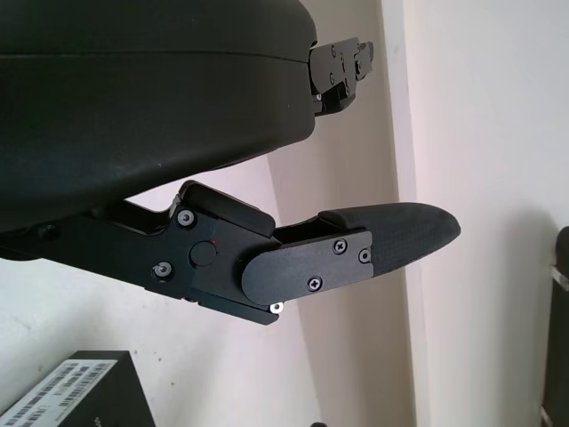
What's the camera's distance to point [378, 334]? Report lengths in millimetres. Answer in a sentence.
From where the picture was taken, point [378, 334] is about 693 mm away.
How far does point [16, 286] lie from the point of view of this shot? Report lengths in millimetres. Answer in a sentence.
Point [16, 286] has a depth from the camera of 171 mm.
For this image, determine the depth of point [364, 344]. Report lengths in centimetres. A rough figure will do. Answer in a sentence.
The z-distance from the camera to point [364, 344] is 71 cm.
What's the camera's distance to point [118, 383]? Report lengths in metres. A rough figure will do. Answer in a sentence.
Measured from the camera, point [118, 383] is 0.18 m away.
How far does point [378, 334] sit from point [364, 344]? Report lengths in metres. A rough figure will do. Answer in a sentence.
The actual distance between point [364, 344] and point [378, 334] is close to 0.04 m.
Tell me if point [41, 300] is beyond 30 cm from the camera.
no
